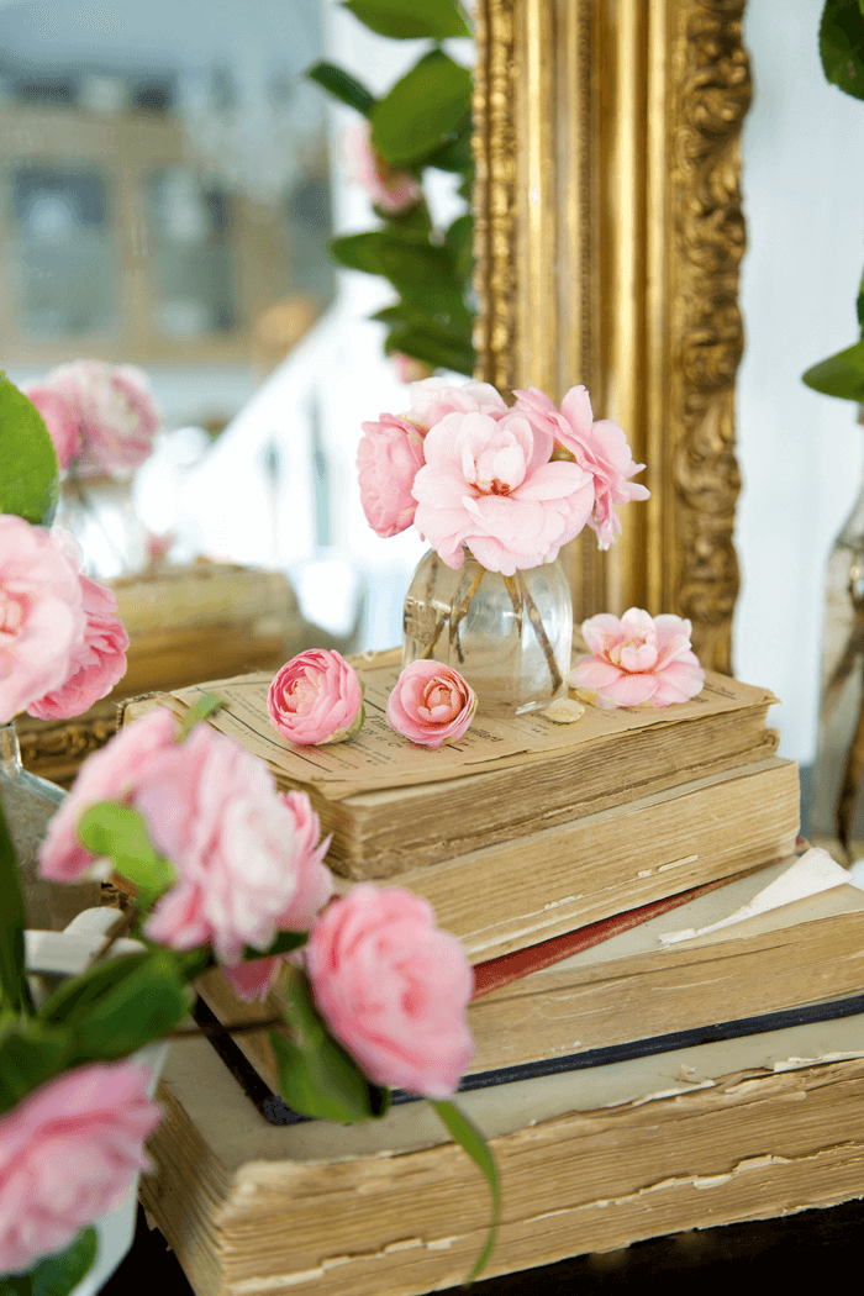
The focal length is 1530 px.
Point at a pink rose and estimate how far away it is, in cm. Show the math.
Pixel: (394, 989)
Edge pixels: (349, 890), (446, 1095)
Size in pixels = √((446 - 349)² + (1095 - 890)²) = 227 px
Real size ≈ 6.7 cm
Distance from the camera = focal length × real size / size in pixels = 1530 × 6.7 / 227 = 45.2 cm
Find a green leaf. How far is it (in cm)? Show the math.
Pixel: (483, 1165)
Edge pixels: (451, 1104), (485, 1265)
Size in pixels = √((485 - 451)² + (1265 - 1104)²) = 165 px
Real size ≈ 5.2 cm
Distance from the camera = focal length × real size / size in pixels = 1530 × 5.2 / 165 = 48.2 cm
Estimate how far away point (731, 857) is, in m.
0.662
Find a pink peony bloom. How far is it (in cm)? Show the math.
Pixel: (231, 849)
Edge pixels: (189, 735), (264, 948)
Size in pixels = √((264 - 189)² + (948 - 735)²) = 226 px
Real size ≈ 6.4 cm
Distance from the camera = focal length × real size / size in pixels = 1530 × 6.4 / 226 = 43.3 cm
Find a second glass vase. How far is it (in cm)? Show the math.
Pixel: (493, 630)
Edge pixels: (410, 588), (569, 669)
Size in pixels = √((569 - 410)² + (669 - 588)²) = 178 px
Real size ≈ 7.6 cm
Distance from the camera = focal length × real size / size in pixels = 1530 × 7.6 / 178 = 65.3 cm
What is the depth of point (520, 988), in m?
0.574
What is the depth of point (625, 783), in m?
0.625
